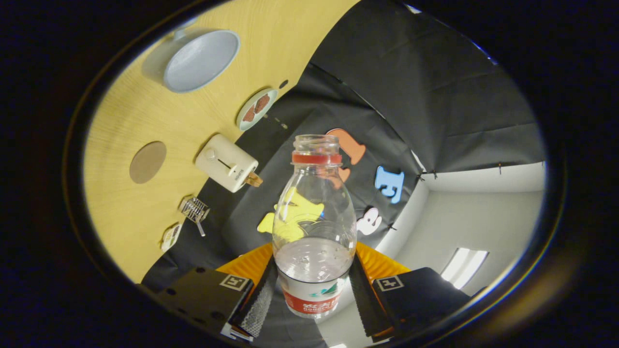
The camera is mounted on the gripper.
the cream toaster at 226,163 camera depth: 384 millimeters.
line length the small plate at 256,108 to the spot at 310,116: 403 millimeters.
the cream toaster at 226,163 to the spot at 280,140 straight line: 458 millimeters.
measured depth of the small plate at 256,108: 501 millimeters.
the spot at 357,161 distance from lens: 1027 millimeters.
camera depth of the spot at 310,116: 839 millimeters.
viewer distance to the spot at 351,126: 954 millimeters.
